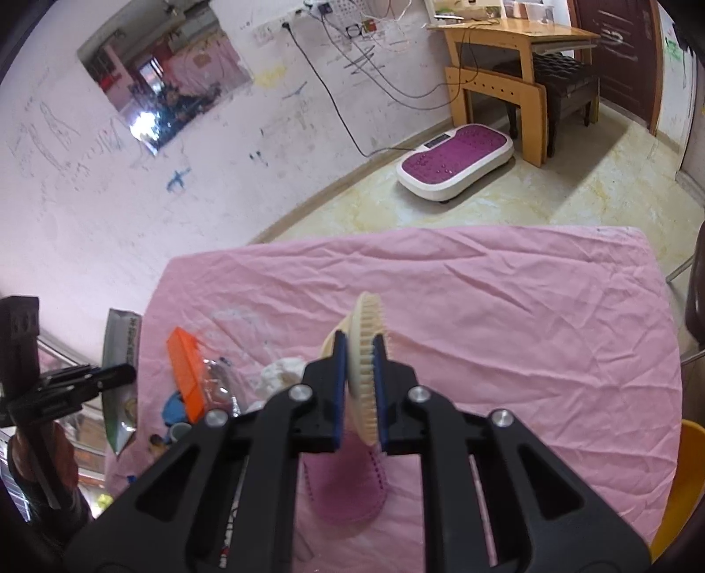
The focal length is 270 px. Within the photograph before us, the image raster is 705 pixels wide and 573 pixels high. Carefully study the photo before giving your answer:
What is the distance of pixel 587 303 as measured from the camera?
12.7cm

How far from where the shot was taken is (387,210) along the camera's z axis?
1.316 m

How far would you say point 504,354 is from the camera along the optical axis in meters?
0.136

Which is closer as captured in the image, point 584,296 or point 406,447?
point 406,447

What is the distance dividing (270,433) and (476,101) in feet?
6.404

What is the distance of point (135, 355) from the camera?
0.172 metres

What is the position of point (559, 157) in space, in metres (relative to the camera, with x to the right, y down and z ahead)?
(1.151, -0.688, 1.112)

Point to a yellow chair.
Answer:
[683, 485]

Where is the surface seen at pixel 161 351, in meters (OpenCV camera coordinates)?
(-0.226, 0.085, 0.245)

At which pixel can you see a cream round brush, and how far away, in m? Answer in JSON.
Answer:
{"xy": [366, 362], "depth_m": 0.105}

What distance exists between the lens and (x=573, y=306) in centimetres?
13.1

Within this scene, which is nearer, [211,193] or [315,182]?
[211,193]

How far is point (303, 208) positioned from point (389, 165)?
0.565 m

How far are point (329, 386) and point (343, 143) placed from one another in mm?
1439

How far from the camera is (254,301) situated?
0.228 meters

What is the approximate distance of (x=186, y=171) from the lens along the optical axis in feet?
3.354

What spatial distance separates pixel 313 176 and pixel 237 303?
127.6 centimetres

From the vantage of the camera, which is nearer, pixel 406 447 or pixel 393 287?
pixel 406 447

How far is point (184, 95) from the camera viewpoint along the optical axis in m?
0.792

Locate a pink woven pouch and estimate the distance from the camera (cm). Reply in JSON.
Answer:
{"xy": [348, 485], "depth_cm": 11.7}
